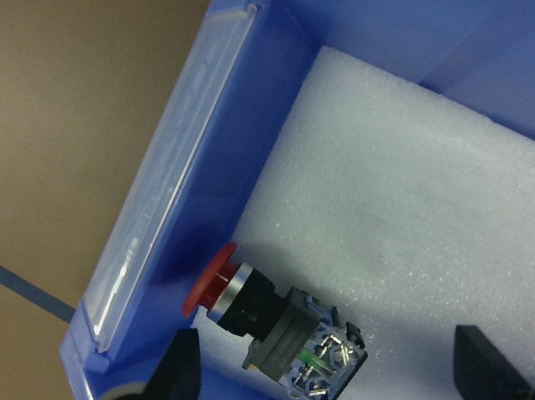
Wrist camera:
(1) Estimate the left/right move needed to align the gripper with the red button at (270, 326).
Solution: 2 cm left
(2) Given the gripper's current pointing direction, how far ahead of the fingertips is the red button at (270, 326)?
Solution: 2 cm
